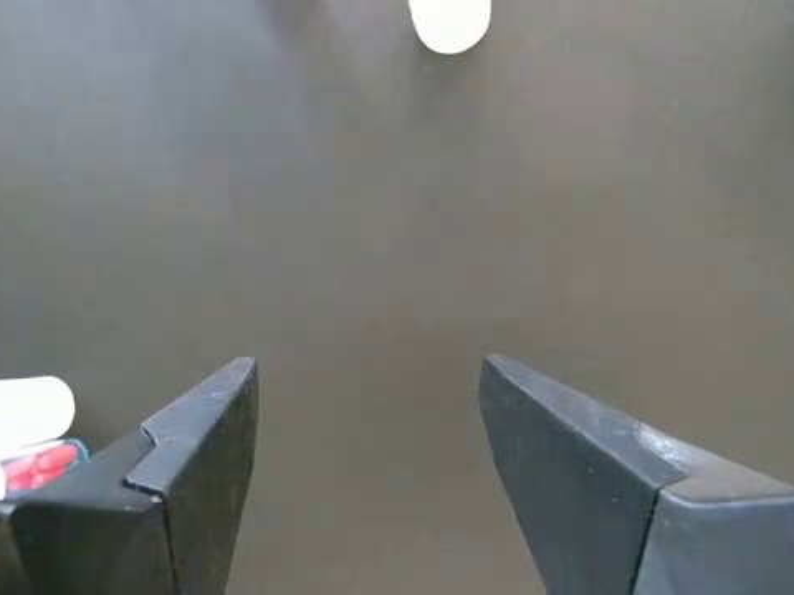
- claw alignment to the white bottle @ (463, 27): Right by 0.046 m, up by 0.084 m
